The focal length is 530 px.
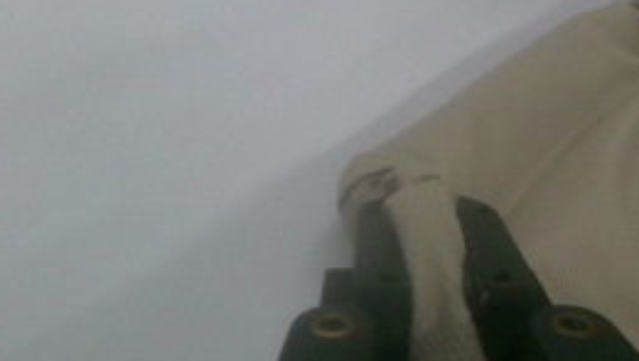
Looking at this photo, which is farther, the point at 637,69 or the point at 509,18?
the point at 509,18

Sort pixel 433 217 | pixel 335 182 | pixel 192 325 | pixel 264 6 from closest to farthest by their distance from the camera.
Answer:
1. pixel 433 217
2. pixel 192 325
3. pixel 335 182
4. pixel 264 6

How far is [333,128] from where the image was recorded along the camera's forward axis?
0.15 metres

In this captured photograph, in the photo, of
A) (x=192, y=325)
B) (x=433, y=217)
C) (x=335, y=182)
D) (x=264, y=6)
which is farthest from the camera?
(x=264, y=6)

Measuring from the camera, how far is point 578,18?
158 millimetres

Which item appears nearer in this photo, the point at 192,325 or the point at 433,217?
the point at 433,217

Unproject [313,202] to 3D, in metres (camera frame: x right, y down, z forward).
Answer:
(-0.001, 0.006, 0.131)

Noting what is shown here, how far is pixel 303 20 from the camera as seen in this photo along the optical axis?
0.17m

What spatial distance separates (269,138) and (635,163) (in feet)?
0.33

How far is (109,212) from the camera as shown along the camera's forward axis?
0.402 ft

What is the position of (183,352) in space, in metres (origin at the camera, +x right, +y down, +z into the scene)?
(-0.027, 0.034, 0.106)

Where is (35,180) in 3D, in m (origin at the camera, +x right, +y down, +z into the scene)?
(-0.063, 0.000, 0.125)

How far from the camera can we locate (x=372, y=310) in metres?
0.08

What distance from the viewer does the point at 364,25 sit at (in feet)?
0.57

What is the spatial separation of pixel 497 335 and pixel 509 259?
13 mm

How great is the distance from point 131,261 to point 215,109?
0.05 metres

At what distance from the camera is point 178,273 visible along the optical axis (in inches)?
4.55

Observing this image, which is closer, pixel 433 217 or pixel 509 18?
pixel 433 217

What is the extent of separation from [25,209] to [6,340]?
2.9cm

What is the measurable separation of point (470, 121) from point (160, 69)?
8.3 centimetres

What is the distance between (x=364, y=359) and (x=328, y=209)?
6.8 cm

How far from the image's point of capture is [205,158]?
0.442 feet

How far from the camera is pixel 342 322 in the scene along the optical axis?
0.07 m
